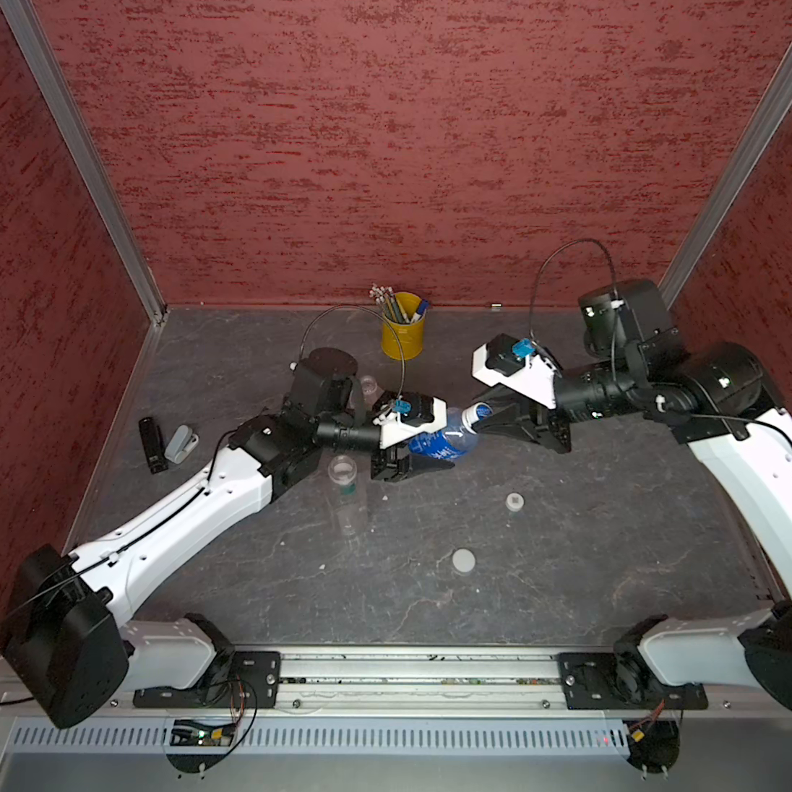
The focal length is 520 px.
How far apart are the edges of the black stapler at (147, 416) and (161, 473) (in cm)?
11.2
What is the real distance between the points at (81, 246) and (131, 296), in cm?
22.0
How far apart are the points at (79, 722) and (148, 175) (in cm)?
89.5
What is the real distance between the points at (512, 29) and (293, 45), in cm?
34.1
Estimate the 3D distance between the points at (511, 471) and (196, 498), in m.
0.642
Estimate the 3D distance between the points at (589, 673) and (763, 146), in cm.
92.8
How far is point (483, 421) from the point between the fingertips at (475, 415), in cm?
3.0
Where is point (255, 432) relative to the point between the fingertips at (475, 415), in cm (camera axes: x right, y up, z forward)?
-24.7, -1.3, -5.1
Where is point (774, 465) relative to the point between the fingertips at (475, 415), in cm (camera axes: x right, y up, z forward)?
19.4, -1.5, -21.4
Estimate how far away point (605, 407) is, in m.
0.518
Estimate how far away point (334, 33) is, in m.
0.809
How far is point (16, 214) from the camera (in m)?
0.796
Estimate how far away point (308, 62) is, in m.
0.839
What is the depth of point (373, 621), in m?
0.811
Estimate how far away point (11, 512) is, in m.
0.790
